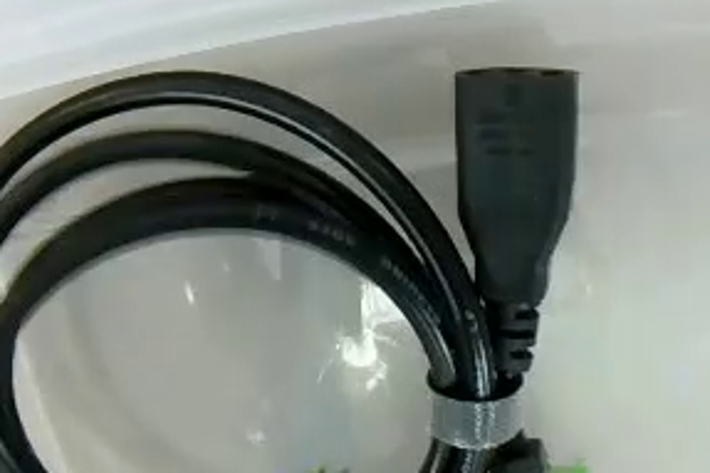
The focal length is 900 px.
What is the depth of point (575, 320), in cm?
20.7
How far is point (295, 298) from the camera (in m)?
0.202
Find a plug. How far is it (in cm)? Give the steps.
Location: (513, 112)
Opposite edges: (461, 222), (565, 222)
Span in the image = 565 − 461 = 104 px
Real span ≈ 1.9 cm
Depth = focal length × real span / span in the image = 900 × 1.9 / 104 = 16.4 cm
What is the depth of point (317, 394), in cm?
21.3
